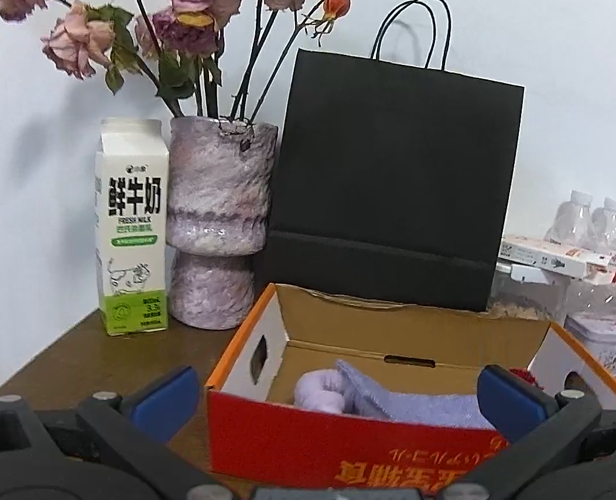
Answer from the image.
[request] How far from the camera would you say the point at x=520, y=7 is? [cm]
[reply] 50.0 centimeters.
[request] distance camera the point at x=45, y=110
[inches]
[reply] 22.7 inches.
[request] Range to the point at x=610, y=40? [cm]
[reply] 49.3 centimeters.
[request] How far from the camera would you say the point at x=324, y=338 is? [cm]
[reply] 48.4 centimeters.
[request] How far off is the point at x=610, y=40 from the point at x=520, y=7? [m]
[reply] 0.160 meters.
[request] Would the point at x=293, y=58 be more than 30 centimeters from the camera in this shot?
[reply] Yes.
